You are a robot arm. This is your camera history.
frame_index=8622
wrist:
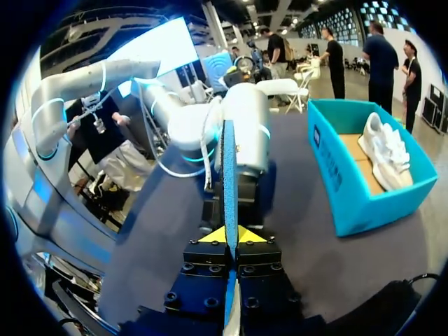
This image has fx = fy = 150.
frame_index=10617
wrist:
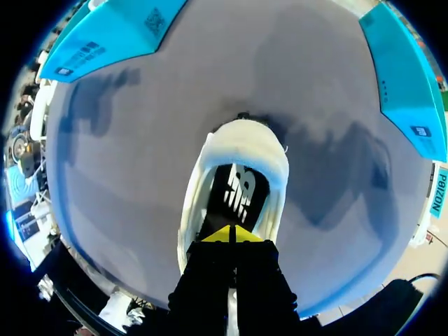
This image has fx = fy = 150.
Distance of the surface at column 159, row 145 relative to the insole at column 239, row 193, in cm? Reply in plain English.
Best guess: 12.5 cm.
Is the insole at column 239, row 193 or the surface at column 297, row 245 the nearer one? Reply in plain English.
The insole at column 239, row 193 is in front.
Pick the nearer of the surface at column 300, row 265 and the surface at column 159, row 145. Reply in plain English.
I'd say the surface at column 159, row 145.
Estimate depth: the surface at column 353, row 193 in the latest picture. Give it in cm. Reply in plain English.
About 18.5 cm.
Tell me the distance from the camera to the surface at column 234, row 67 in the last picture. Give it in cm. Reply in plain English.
About 15.7 cm from the camera.
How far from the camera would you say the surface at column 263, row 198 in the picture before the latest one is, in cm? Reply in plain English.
35.6 cm from the camera.
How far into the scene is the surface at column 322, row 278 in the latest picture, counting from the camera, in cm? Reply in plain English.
The depth is 22.5 cm.
